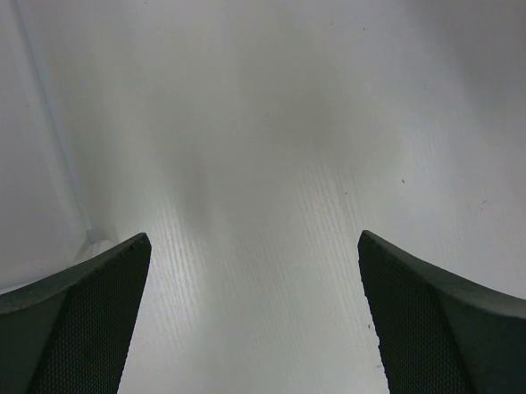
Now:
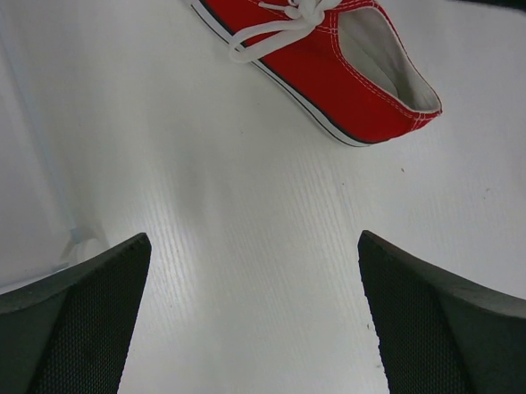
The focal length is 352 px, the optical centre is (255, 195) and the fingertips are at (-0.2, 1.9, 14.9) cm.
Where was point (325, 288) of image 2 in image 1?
[328, 293]
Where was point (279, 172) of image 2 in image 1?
[284, 181]
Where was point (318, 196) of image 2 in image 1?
[322, 205]
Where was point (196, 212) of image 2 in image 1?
[204, 218]
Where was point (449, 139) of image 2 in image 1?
[447, 153]
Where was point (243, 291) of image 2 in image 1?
[248, 294]
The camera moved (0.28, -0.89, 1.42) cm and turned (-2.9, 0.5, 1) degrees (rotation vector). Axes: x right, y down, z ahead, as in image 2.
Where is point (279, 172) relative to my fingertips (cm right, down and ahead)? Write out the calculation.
In image 1: (284, 181)
Lens distortion: small
Without the rotation = (284, 181) rotated by (2.9, -0.5, -1) degrees = (281, 163)
Shift in y = 163 − 172 = -9 px, too small to triangulate
Depth ≈ 28.8 cm
Right of the camera = (x − centre x) × depth / focal length = (279 − 255) × 28.8 / 352 = 2.0 cm
Down from the camera = (y − centre y) × depth / focal length = (172 − 195) × 28.8 / 352 = -1.9 cm
From the fingertips = (right, down, depth) − fingertips = (2.0, -1.9, 28.8) − (-0.2, 1.9, 14.9) = (2.2, -3.8, 13.9) cm
Is that point where the fingertips would close? no
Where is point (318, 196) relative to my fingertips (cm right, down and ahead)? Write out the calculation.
In image 1: (322, 205)
Lens distortion: small
Without the rotation = (322, 205) rotated by (2.9, -0.5, -1) degrees = (319, 186)
Shift in y = 186 − 196 = -10 px
Pixels from centre = 186 − 195 = -9 px
Depth = (focal length × move down − pixels from centre × move ahead) / shift = (352 × (-0.89) − (-9) × 1.42) / (-10) = (-313.28 − (-12.78)) / (-10) = -300.5 / (-10) = 30.1 cm
Right of the camera = (x − centre x) × depth / focal length = (318 − 255) × 30.1 / 352 = 5.4 cm
Down from the camera = (y − centre y) × depth / focal length = (196 − 195) × 30.1 / 352 = 0.1 cm
From the fingertips = (right, down, depth) − fingertips = (5.4, 0.1, 30.1) − (-0.2, 1.9, 14.9) = (5.6, -1.8, 15.2) cm
Is that point where the fingertips would close? no
